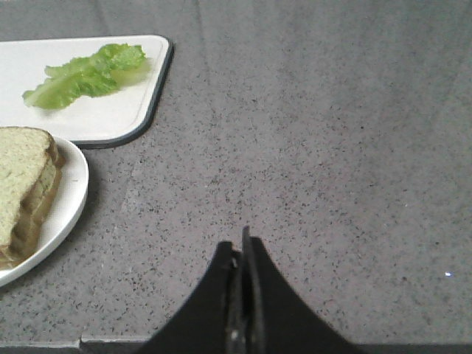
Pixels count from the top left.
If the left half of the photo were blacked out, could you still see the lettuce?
No.
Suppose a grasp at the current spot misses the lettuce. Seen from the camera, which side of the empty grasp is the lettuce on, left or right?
Left.
